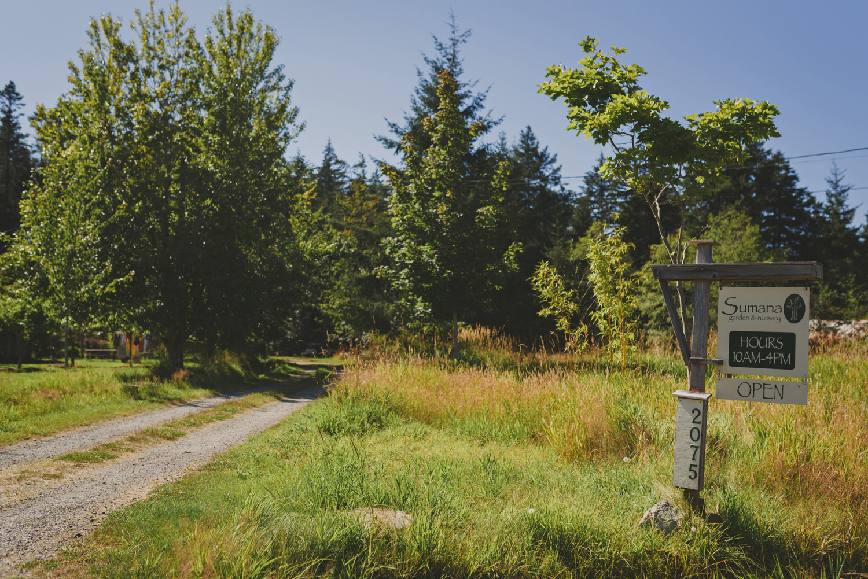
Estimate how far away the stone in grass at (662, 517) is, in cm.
362.5
